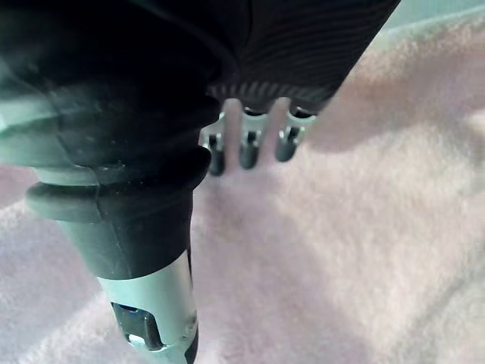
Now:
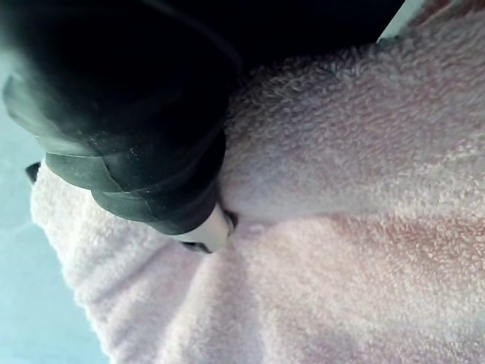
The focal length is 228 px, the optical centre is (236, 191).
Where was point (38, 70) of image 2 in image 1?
on the gripper
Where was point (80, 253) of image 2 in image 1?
out of view
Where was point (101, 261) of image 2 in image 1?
out of view
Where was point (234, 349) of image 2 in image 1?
out of view
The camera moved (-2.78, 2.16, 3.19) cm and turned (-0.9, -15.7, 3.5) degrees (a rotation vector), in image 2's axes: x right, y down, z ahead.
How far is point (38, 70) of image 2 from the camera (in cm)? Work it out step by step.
In image 1: it moves with the camera, so can't triangulate
Estimated depth ≈ 3.3 cm
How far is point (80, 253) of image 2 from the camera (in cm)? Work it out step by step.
In image 1: out of view, so can't triangulate
Estimated depth ≈ 10.0 cm
